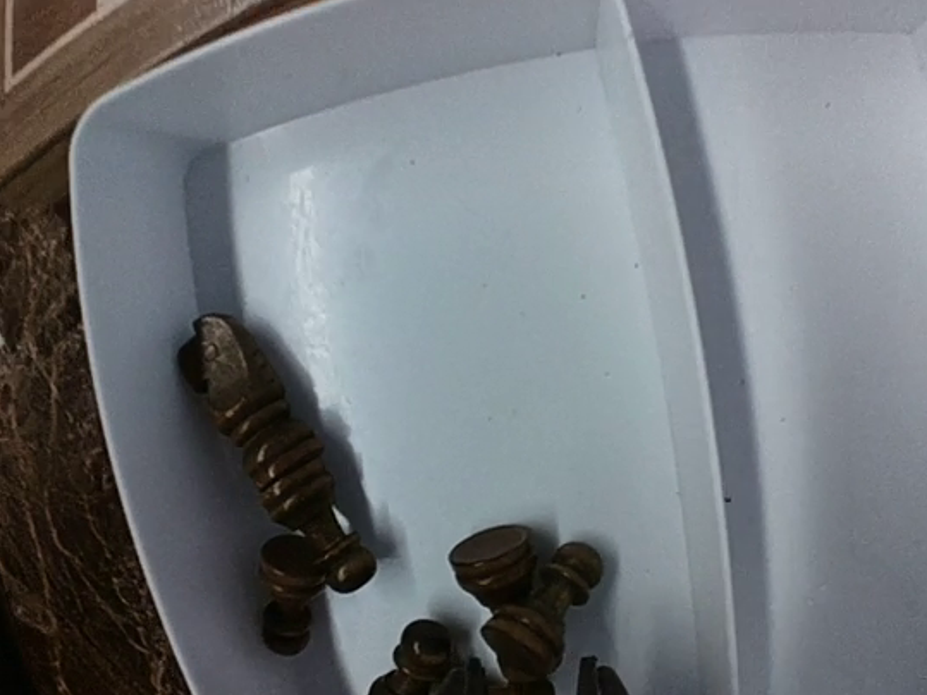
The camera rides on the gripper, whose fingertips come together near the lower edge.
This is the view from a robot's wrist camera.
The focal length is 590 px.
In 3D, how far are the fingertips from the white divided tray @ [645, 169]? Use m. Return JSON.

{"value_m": 0.096}

